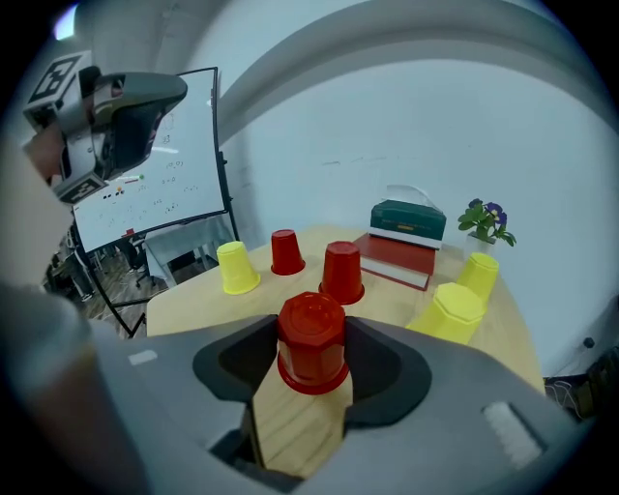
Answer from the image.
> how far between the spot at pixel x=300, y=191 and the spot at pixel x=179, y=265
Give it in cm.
Roughly 238.6 centimeters.
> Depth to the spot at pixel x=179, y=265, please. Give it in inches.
Roughly 70.3 inches.
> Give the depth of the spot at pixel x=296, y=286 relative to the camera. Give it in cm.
Roughly 24.2 centimeters.
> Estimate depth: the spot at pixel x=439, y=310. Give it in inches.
Roughly 3.5 inches.
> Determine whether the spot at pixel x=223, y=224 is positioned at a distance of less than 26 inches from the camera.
No.
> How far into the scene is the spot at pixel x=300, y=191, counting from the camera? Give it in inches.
Roughly 24.6 inches.
